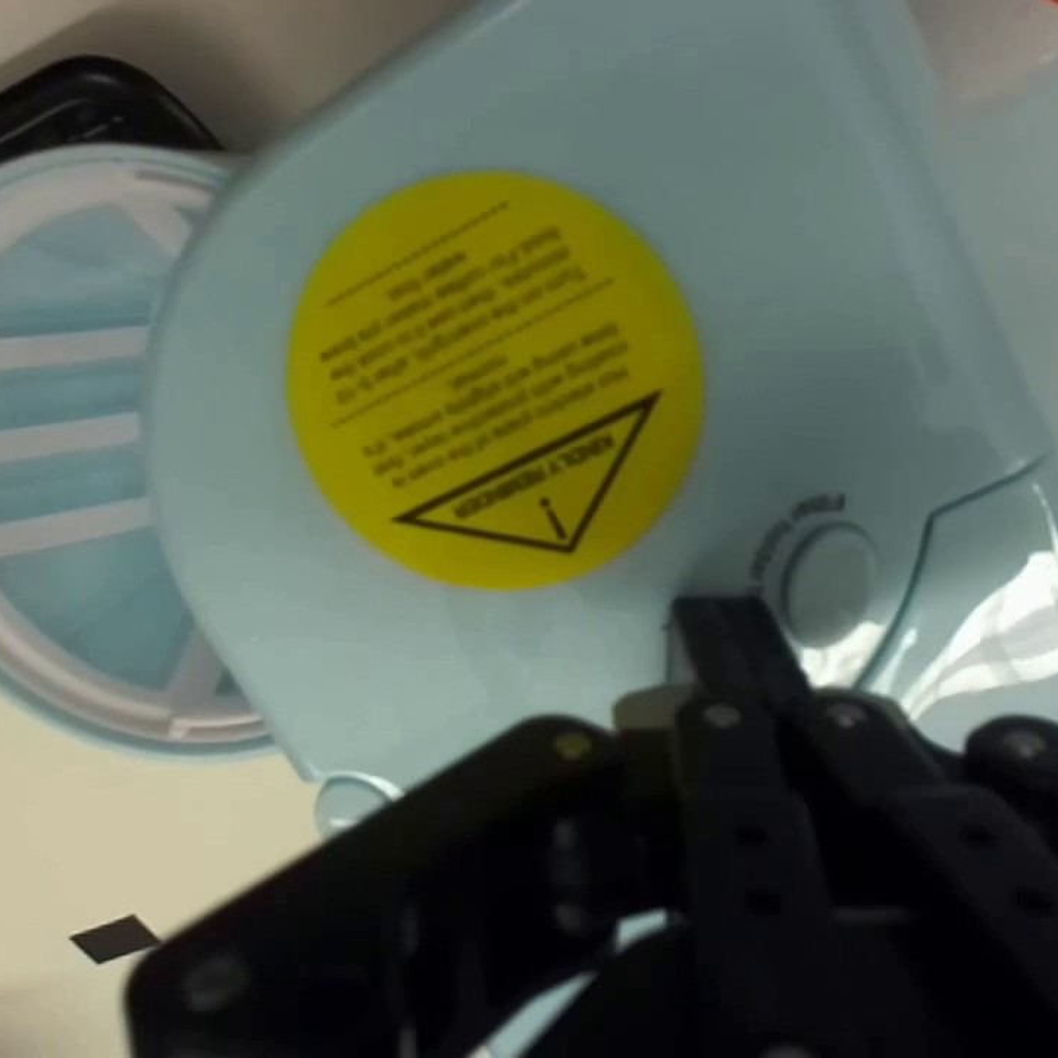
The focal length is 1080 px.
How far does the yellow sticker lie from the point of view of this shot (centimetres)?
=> 16.6 centimetres
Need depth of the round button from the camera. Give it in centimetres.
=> 16.9 centimetres
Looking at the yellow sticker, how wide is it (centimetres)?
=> 6.5 centimetres
